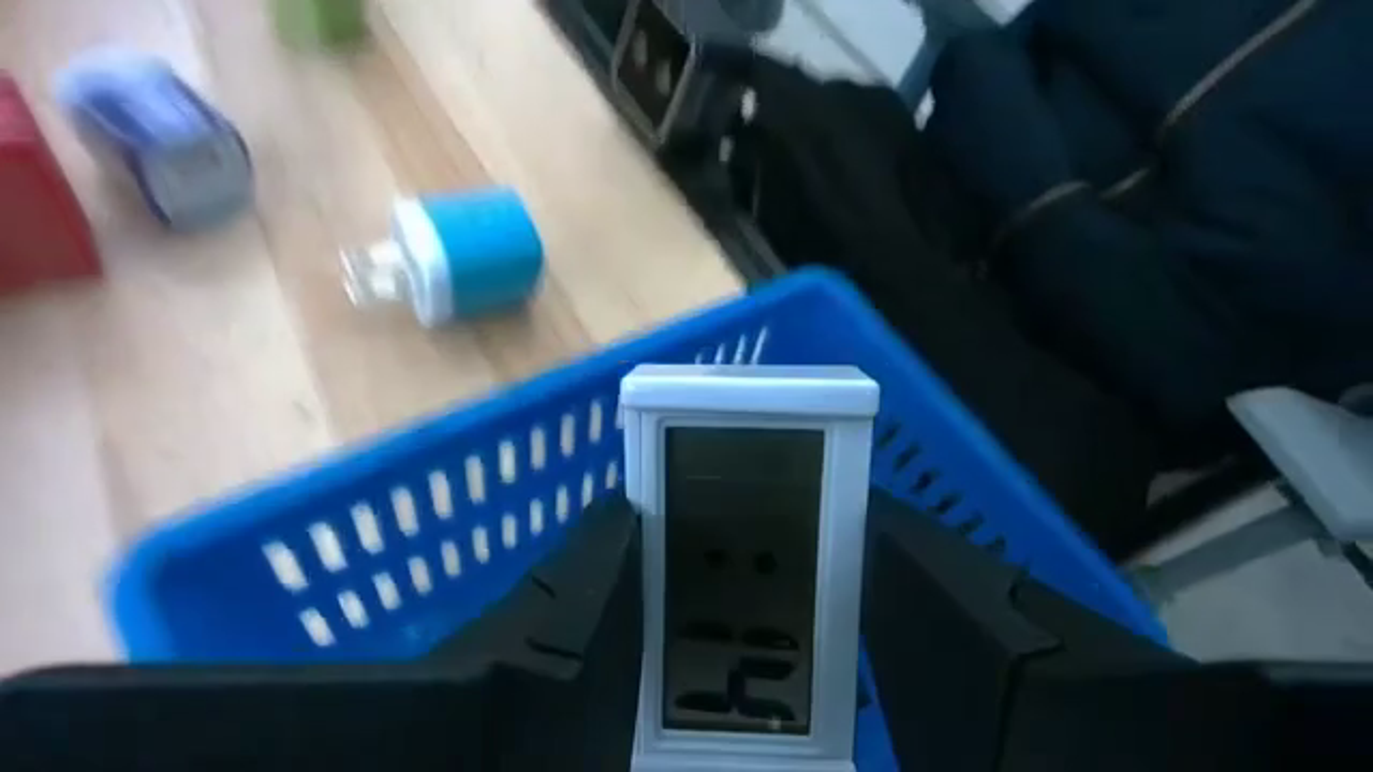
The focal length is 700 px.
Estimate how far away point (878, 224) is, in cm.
54.7
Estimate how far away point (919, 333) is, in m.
0.51
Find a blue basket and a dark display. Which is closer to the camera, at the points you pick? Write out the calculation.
Blue basket: pixel (335, 567), depth ≈ 11.9 cm
Dark display: pixel (741, 496), depth ≈ 9.2 cm
Depths: 9.2 < 11.9
Closer: dark display
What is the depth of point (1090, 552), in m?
0.15
